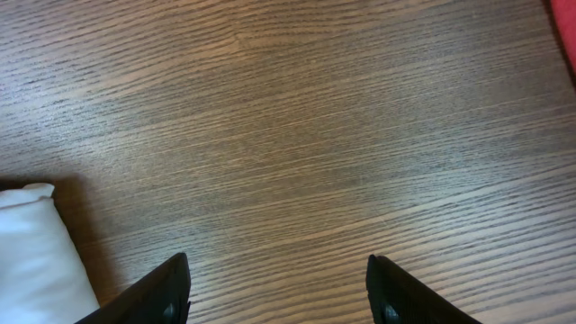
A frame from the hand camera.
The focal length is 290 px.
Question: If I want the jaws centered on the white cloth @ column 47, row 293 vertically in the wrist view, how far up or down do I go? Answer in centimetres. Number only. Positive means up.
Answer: -6.2

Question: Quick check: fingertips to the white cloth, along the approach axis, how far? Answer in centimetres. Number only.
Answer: 4.3

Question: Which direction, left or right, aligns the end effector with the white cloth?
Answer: left

